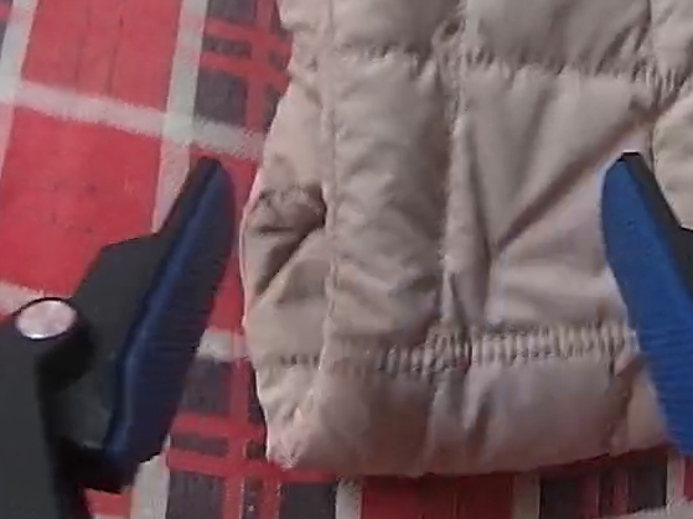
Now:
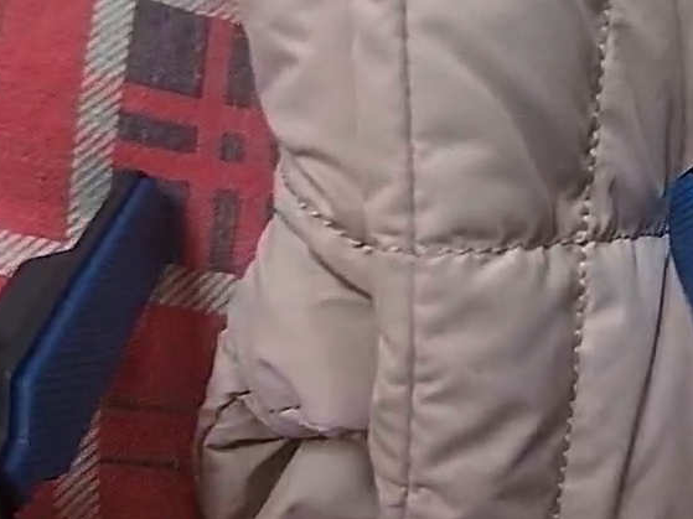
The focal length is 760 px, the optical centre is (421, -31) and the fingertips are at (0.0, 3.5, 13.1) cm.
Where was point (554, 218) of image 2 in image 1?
[428, 42]
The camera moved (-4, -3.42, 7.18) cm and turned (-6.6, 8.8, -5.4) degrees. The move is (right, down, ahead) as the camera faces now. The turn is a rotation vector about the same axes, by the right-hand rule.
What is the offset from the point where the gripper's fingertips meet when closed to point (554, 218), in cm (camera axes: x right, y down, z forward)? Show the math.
Match in image 1: (428, 42)
Lens distortion: small
Without the rotation = (428, 42) rotated by (6.6, -8.8, 5.4) degrees = (308, -51)
Shift in y = -51 - 218 = -269 px
Pixels from centre = -51 - (-31) = -20 px
Depth = (focal length × move down - pixels from centre × move ahead) / shift = (760 × (-3.42) - (-20) × 7.18) / (-269) = (-2599.2 - (-143.6)) / (-269) = -2455.6 / (-269) = 9.1 cm
Right of the camera = (x - centre x) × depth / focal length = (554 - 421) × 9.1 / 760 = 1.6 cm
Down from the camera = (y - centre y) × depth / focal length = (218 - (-31)) × 9.1 / 760 = 3.0 cm
Offset = (right, down, depth) - fingertips = (1.6, 3.0, 9.1) - (0.0, 3.5, 13.1) = (1.6, -0.5, -4.0) cm
If I closed now, would that point be between the fingertips? maybe
